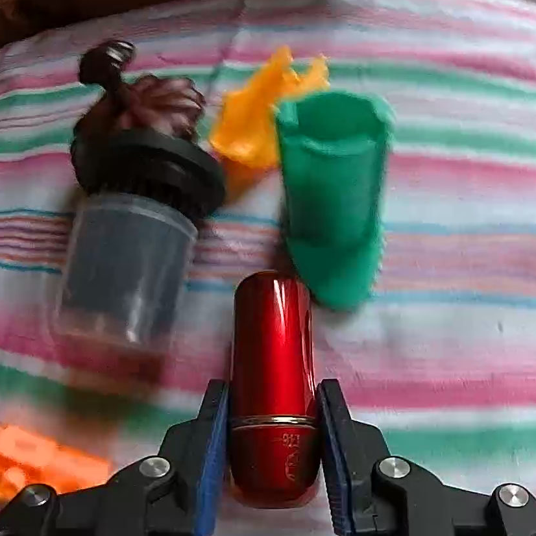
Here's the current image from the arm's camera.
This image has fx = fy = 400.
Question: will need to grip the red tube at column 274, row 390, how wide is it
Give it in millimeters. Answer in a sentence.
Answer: For the red tube at column 274, row 390, the width is 24 mm.

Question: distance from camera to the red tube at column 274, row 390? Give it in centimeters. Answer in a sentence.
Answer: The distance from the camera to the red tube at column 274, row 390 is 10.4 cm.

